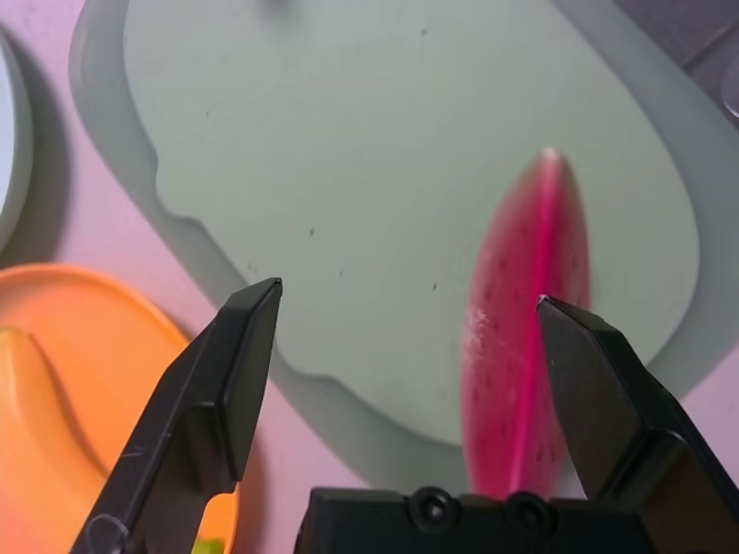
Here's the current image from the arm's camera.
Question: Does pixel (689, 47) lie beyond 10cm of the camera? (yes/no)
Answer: Yes

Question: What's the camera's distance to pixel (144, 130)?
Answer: Approximately 24.0cm

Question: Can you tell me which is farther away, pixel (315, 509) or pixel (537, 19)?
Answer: Pixel (537, 19)

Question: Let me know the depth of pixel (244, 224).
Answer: Approximately 22.5cm

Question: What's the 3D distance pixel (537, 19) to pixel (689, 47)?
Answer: Approximately 5.9cm

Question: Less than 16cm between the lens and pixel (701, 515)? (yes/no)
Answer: Yes

